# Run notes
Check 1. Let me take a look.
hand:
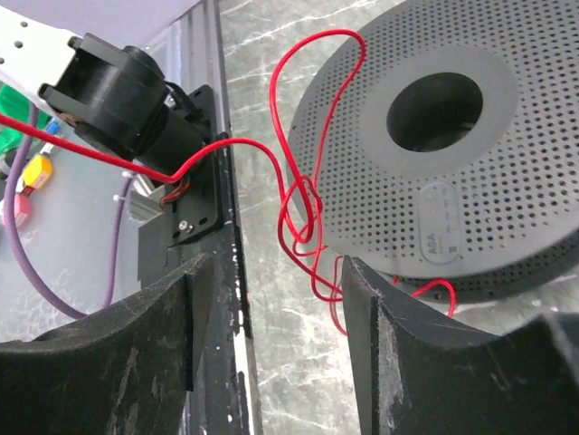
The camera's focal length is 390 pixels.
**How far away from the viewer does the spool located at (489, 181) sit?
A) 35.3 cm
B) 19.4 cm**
B

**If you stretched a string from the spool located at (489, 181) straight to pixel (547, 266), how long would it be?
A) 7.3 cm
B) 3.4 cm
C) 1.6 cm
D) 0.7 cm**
A

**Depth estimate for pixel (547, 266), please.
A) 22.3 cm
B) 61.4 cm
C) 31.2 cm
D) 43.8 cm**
A

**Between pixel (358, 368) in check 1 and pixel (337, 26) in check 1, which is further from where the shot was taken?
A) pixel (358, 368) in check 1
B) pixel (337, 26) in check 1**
B

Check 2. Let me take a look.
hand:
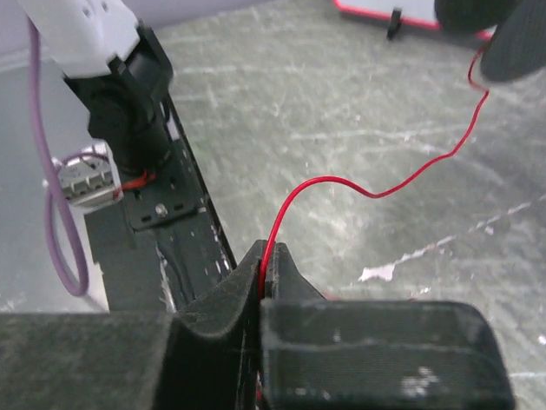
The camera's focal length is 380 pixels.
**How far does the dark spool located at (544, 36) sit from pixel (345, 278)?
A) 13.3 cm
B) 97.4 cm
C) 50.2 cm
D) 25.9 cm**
D

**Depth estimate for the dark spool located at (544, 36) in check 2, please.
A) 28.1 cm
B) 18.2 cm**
A

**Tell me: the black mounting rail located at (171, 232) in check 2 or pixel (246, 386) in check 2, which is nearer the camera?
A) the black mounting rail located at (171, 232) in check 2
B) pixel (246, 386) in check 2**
B

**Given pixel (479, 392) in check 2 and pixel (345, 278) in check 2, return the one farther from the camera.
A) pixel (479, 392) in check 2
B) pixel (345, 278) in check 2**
B

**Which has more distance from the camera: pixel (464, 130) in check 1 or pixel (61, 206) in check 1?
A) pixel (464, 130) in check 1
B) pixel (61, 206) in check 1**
B

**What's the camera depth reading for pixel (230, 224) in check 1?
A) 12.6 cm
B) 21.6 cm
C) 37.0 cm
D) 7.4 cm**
C

